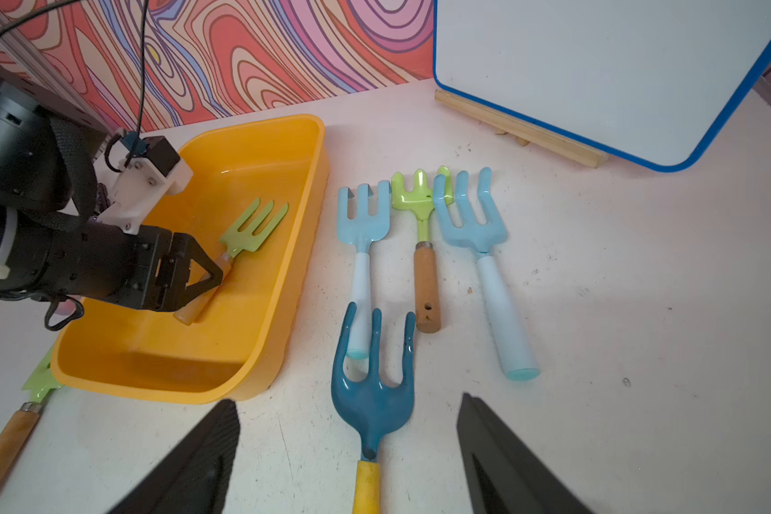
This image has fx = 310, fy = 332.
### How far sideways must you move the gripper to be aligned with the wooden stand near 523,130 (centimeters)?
About 19.3cm right, I think.

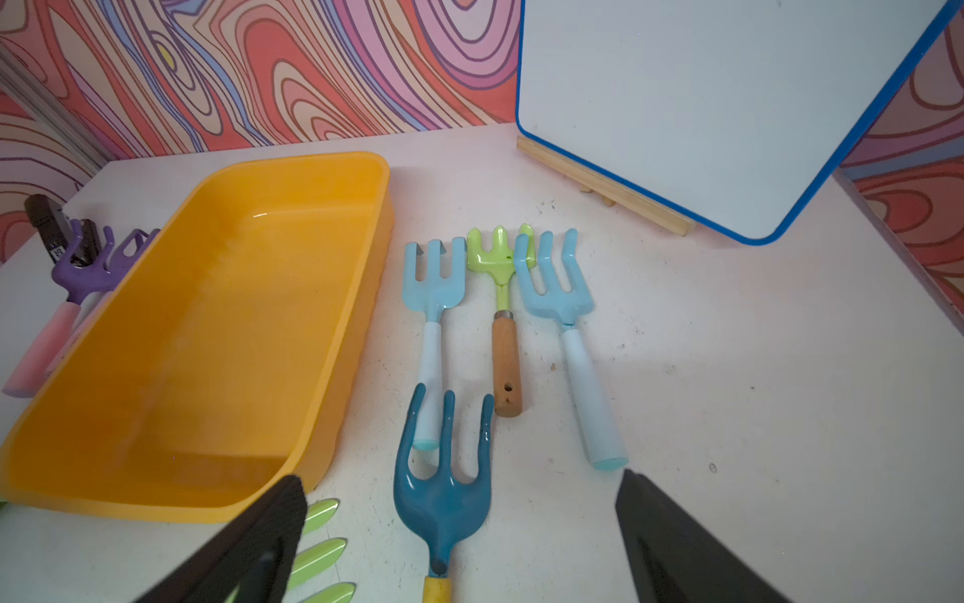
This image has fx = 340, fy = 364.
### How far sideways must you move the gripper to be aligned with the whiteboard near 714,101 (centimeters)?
About 18.8cm right, I think.

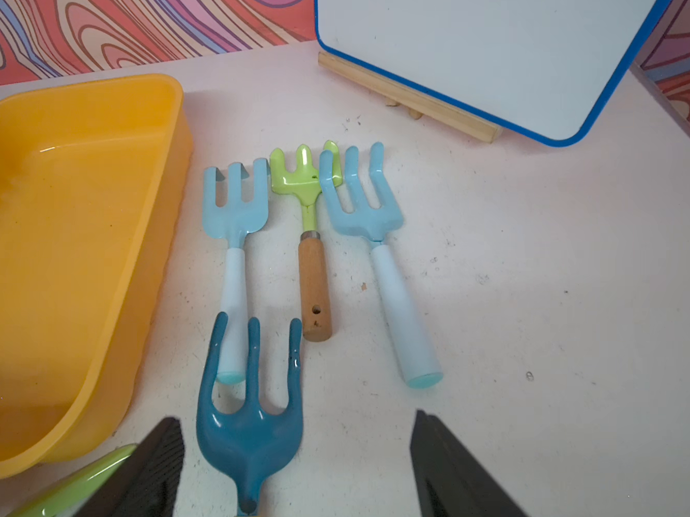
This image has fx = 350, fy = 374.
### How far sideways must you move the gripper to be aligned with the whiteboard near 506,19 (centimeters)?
About 15.4cm right, I think.

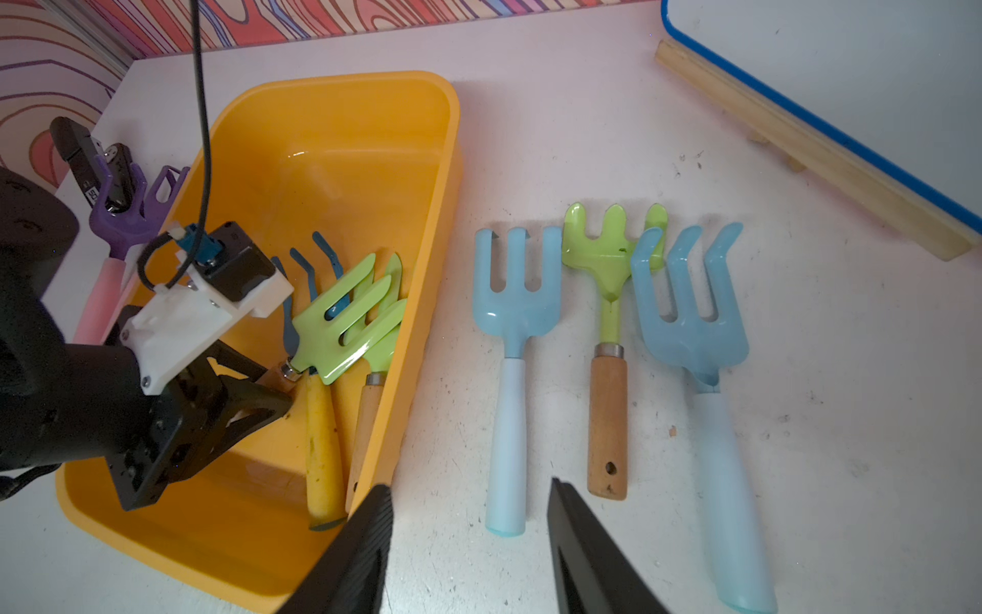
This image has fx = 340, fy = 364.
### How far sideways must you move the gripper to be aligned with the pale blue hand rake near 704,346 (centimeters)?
About 14.8cm right, I think.

